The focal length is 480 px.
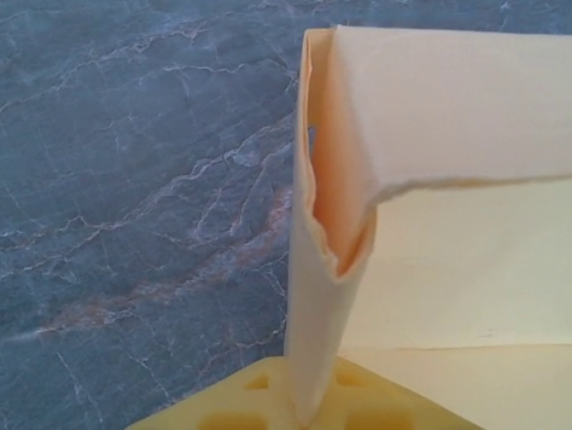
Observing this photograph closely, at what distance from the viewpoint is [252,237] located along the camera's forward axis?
178mm

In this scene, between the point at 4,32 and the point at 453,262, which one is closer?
the point at 453,262

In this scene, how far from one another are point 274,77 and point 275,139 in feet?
0.106

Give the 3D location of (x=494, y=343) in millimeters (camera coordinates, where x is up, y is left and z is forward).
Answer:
(-38, -62, 141)

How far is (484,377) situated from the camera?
13.9 centimetres

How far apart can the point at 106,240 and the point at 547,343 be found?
0.495ft

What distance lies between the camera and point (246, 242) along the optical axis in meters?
0.177

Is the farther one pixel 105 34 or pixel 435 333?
pixel 105 34

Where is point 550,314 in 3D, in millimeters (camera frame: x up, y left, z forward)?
(-28, -74, 131)

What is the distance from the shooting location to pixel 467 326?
0.437ft

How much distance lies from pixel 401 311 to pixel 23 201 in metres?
0.141

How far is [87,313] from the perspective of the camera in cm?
16.2

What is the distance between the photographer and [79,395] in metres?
0.151

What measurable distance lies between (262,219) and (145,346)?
6.1 centimetres

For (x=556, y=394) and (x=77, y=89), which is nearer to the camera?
(x=556, y=394)

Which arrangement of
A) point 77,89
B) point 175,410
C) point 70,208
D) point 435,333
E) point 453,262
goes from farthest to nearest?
point 77,89 > point 70,208 > point 435,333 > point 453,262 > point 175,410

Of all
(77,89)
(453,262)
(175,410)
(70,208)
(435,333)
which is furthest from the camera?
(77,89)

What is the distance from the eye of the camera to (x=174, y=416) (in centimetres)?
7.1

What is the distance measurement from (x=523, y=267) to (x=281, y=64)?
14.1cm

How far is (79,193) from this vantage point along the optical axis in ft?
0.589

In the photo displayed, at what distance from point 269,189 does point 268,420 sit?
12.3 cm

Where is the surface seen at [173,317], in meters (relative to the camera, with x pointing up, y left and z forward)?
(-0.035, 0.039, 0.164)

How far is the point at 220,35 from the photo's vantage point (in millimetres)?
217
